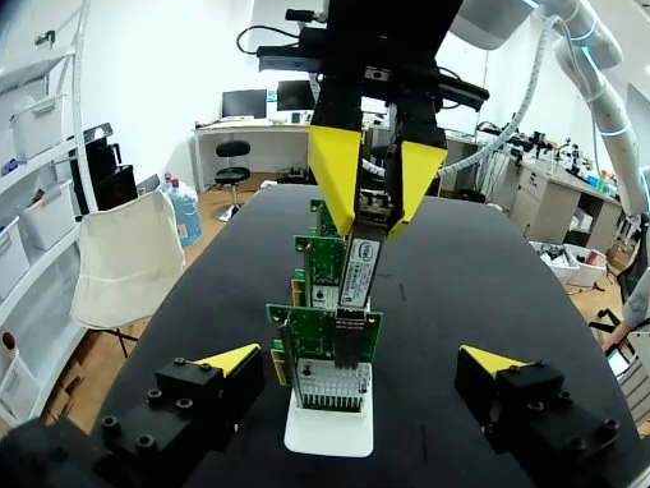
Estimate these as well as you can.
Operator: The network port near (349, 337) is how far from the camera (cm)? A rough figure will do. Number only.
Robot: 13
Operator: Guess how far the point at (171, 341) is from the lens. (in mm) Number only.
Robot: 284
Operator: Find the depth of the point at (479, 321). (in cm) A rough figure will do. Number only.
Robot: 32
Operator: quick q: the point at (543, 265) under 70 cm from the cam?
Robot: yes
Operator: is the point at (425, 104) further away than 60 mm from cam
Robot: yes
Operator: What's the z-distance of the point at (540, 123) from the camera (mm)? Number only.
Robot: 2137
